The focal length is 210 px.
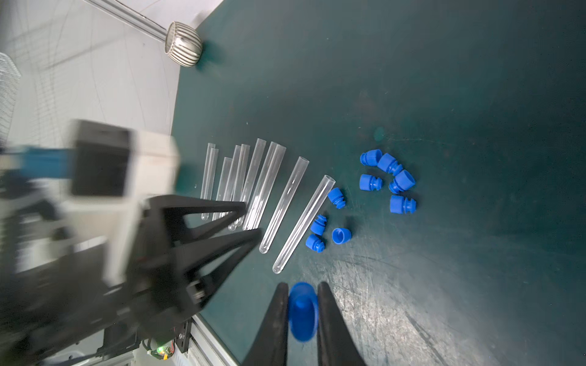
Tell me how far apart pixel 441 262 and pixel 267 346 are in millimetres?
176

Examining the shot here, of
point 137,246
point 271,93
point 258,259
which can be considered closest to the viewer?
point 137,246

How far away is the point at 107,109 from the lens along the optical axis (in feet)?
2.104

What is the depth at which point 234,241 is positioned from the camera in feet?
0.608

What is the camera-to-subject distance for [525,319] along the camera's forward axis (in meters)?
0.142

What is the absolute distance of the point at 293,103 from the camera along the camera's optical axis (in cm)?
32.7

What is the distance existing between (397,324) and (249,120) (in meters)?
0.367

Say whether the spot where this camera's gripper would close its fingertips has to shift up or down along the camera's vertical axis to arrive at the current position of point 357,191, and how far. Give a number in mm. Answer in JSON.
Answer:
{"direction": "up", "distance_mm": 37}

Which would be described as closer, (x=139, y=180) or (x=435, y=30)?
(x=139, y=180)

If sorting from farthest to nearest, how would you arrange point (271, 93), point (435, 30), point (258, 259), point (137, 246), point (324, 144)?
1. point (271, 93)
2. point (258, 259)
3. point (324, 144)
4. point (435, 30)
5. point (137, 246)

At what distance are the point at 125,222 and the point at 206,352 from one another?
0.380 meters

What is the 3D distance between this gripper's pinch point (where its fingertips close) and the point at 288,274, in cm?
20.6

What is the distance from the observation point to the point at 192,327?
1.461ft

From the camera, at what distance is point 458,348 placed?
0.163 m

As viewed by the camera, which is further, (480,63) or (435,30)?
(435,30)

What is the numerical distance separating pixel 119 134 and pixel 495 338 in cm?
28.2

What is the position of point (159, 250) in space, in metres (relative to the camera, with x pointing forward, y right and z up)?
(0.147, -0.101, -0.048)

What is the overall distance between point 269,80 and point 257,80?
0.131 ft

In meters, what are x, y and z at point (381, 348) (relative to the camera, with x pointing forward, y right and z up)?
(0.198, 0.079, -0.153)

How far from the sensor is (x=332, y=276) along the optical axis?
0.242 m

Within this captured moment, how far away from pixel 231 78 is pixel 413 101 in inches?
16.18

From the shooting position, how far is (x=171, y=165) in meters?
0.130

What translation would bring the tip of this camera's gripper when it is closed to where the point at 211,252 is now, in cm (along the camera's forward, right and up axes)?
(6.9, -7.1, -0.5)

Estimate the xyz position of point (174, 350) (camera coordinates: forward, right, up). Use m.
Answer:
(0.473, -0.289, -0.370)

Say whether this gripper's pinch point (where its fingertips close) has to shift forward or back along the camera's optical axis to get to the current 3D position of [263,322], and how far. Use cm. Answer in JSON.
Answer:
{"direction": "back", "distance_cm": 2.3}

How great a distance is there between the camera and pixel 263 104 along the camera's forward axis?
378 millimetres

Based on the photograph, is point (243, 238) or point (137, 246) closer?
point (137, 246)
